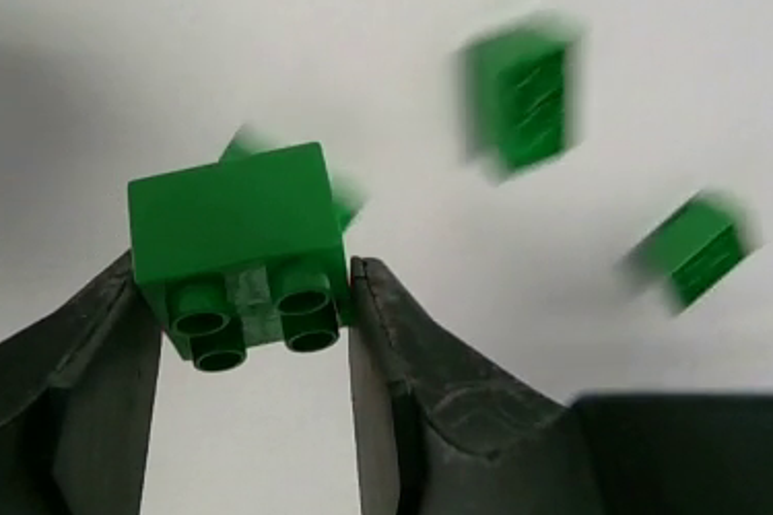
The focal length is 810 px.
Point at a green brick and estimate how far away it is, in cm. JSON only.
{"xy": [518, 69], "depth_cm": 28.2}
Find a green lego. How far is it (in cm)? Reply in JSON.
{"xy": [240, 260], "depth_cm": 12.1}
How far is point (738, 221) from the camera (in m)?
0.368
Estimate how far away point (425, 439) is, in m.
0.072
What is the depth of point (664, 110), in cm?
35.0
